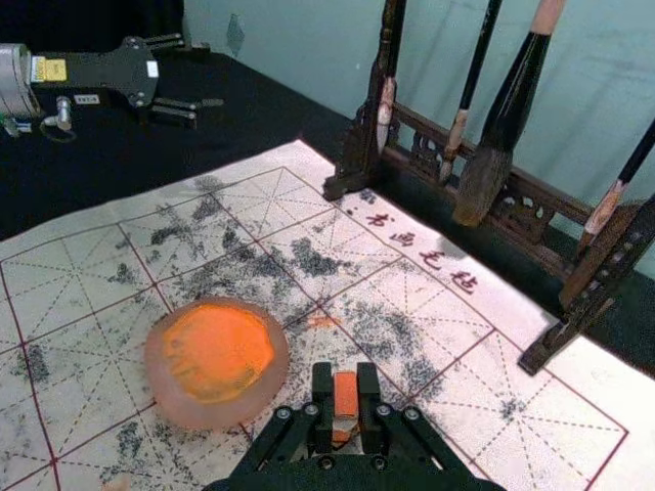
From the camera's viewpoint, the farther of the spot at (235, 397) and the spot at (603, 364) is the spot at (603, 364).
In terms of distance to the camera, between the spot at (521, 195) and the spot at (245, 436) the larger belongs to the spot at (521, 195).
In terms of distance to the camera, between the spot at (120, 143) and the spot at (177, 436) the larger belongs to the spot at (120, 143).
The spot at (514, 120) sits 0.264 m from the camera.
